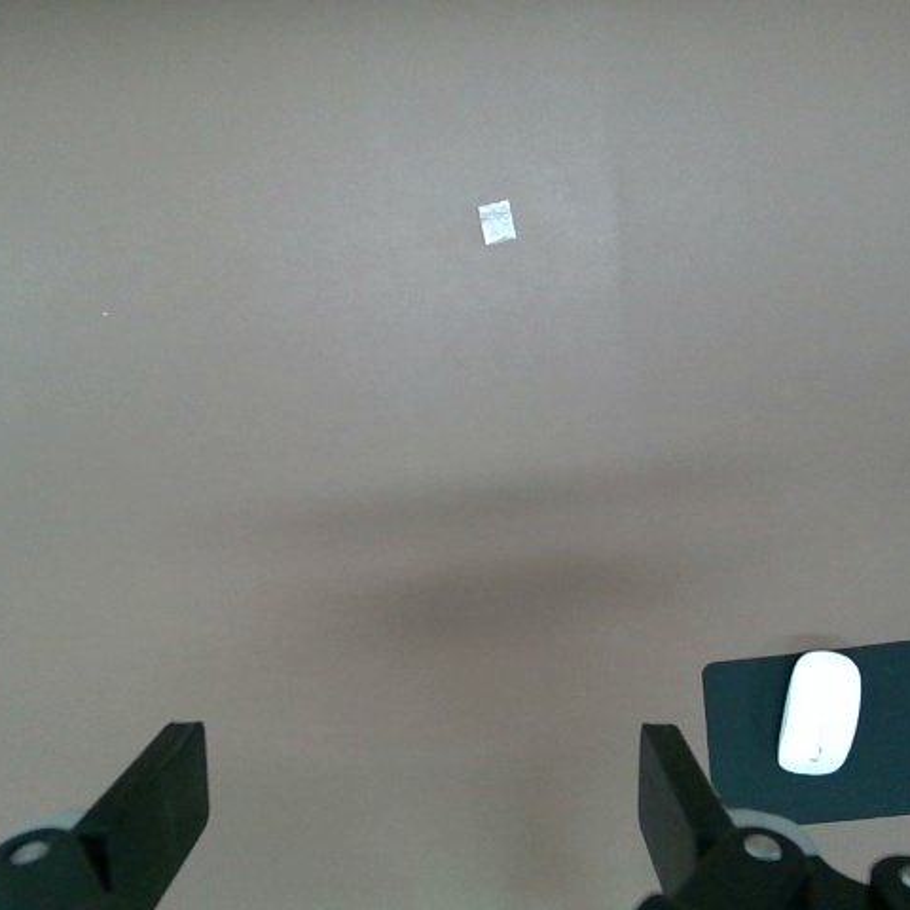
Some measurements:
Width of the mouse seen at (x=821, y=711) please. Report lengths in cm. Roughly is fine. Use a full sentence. The estimated width of the mouse seen at (x=821, y=711) is 6 cm.
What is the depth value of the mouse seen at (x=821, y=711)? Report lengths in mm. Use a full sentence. The distance from the camera to the mouse seen at (x=821, y=711) is 620 mm.
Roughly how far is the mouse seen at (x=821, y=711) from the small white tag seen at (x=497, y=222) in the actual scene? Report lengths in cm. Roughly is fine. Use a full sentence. The straight-line distance between the mouse seen at (x=821, y=711) and the small white tag seen at (x=497, y=222) is 49 cm.
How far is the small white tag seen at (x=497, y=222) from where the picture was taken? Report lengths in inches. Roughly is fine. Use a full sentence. The z-distance from the camera to the small white tag seen at (x=497, y=222) is 22 in.
